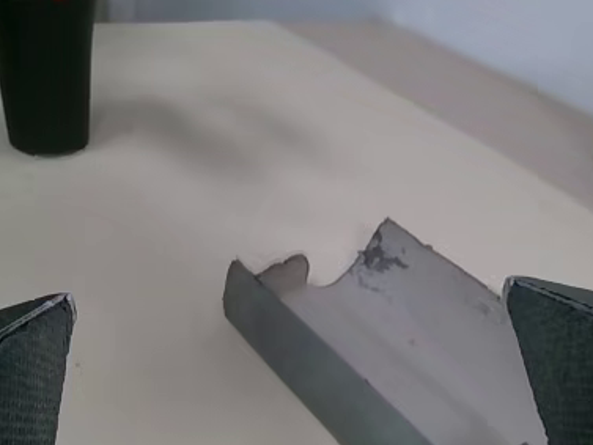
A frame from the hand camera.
**Question:** Please give distance of point (x=475, y=305) from point (x=266, y=343).
Options: 25 cm | 17 cm | 11 cm | 39 cm
**Answer:** 11 cm

**Question:** Determine the distance from point (x=417, y=274) to point (x=54, y=95).
Options: 53 cm | 107 cm | 13 cm | 26 cm
**Answer:** 26 cm

**Question:** How distant is point (x=249, y=343) from point (x=353, y=334)?
Options: 27 cm | 3 cm | 12 cm | 6 cm
**Answer:** 6 cm

